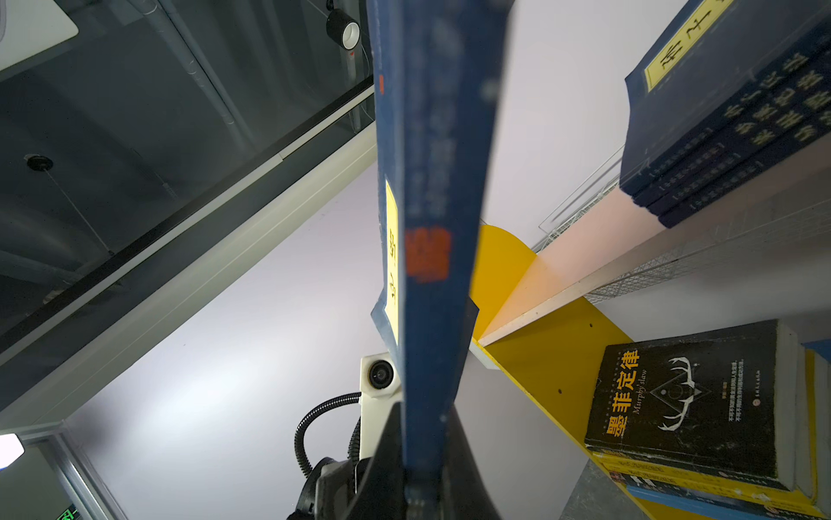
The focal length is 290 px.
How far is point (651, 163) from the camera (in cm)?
16.0
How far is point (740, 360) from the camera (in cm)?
29.3
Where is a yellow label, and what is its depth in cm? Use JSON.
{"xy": [702, 18], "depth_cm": 18.0}
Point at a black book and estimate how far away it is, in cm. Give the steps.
Location: (694, 405)
Edge pixels: (688, 469), (716, 330)
Size in the image = sqrt((716 - 688)**2 + (469 - 330)**2) = 142 px
Real size ~ 14.7 cm
Distance from the camera = focal length * real size / size in the image = 290 * 14.7 / 142 = 30.0 cm
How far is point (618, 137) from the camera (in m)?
0.472
